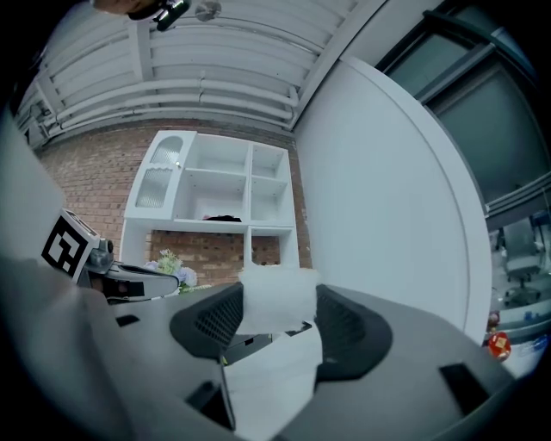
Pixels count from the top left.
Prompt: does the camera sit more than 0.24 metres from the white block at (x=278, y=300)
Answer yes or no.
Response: No

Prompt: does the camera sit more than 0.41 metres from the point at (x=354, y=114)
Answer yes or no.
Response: Yes

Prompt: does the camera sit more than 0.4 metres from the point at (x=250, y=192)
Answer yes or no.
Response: Yes

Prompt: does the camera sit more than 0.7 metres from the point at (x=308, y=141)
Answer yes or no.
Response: Yes

